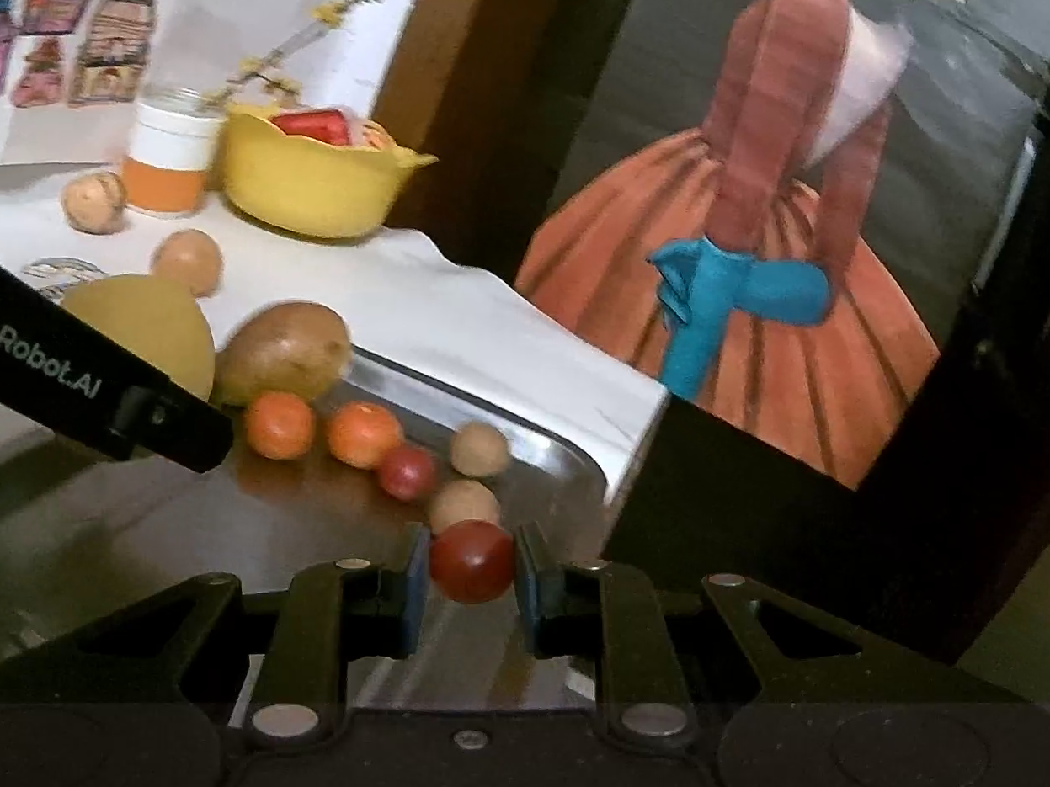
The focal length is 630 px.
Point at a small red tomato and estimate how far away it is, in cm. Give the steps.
Location: (475, 553)
Edge pixels: (470, 521), (473, 604)
Size in the image = sqrt((473 - 470)**2 + (604 - 521)**2) = 83 px
True size ~ 1.9 cm
Depth = focal length * true size / size in the image = 630 * 1.9 / 83 = 14.4 cm
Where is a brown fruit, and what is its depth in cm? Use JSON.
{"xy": [185, 257], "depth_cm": 35.8}
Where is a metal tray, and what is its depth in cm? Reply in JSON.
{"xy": [35, 542], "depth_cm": 16.6}
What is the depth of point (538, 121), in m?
0.818
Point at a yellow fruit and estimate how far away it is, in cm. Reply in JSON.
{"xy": [148, 314], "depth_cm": 15.9}
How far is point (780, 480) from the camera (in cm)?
83.6
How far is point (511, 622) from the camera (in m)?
0.218
